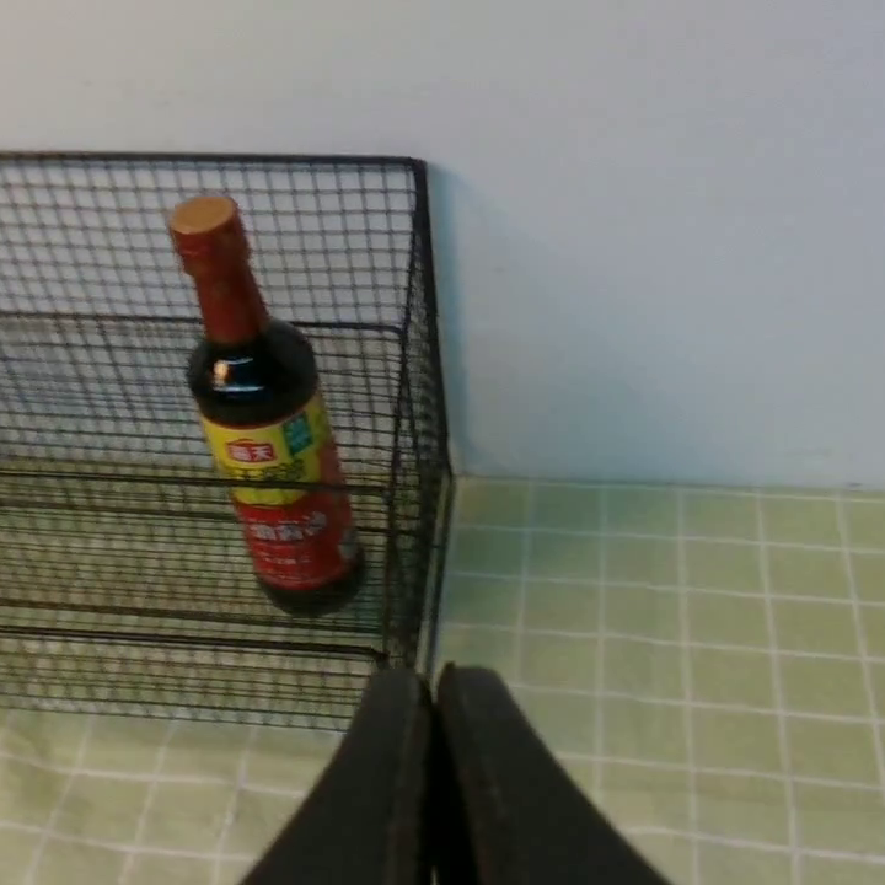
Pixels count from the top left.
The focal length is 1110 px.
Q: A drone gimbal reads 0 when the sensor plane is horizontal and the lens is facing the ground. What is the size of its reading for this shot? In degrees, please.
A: around 47°
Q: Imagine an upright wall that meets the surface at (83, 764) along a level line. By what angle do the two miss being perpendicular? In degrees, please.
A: around 0°
